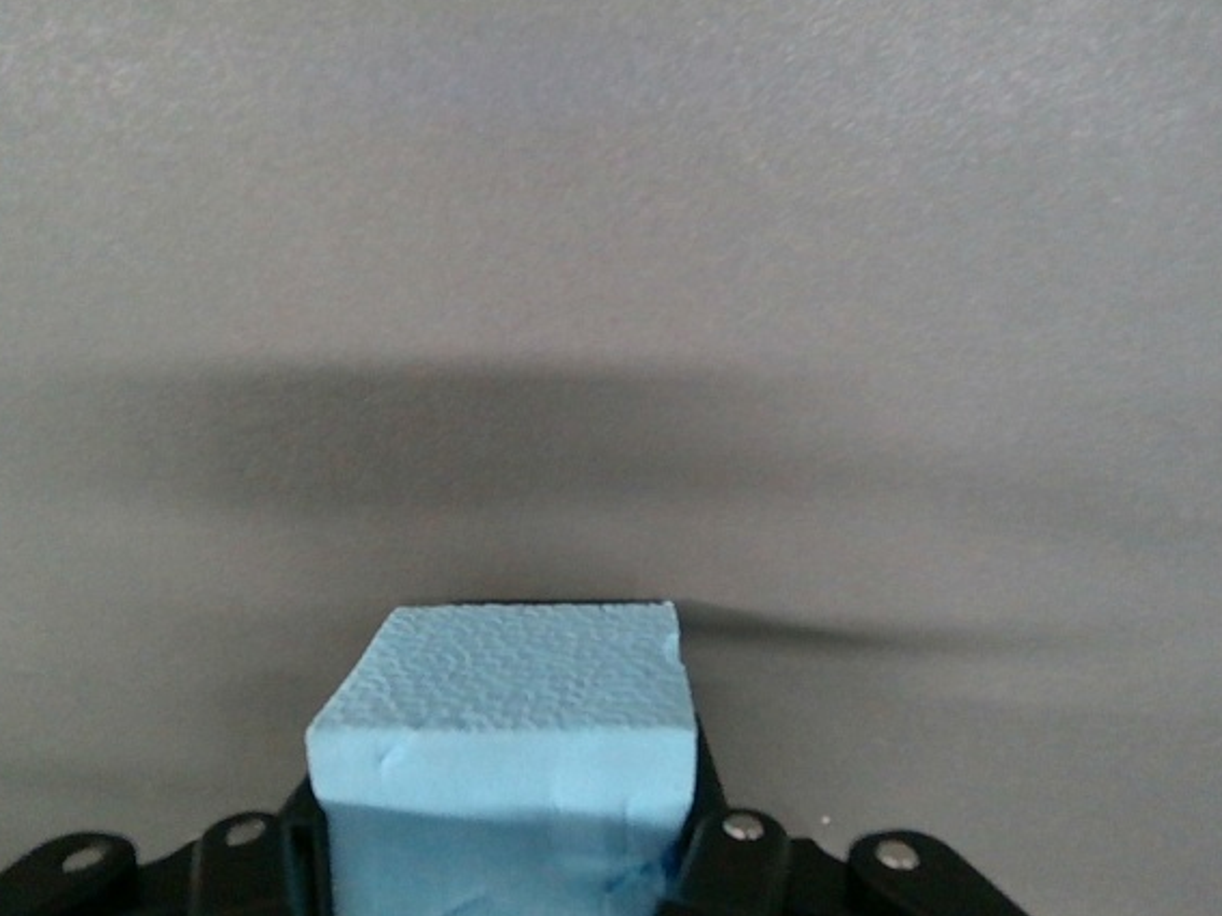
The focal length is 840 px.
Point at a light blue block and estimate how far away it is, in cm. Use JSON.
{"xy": [503, 753], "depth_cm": 11.6}
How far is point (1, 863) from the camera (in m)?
0.221
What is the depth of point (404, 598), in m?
0.182
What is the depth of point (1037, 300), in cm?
14.9
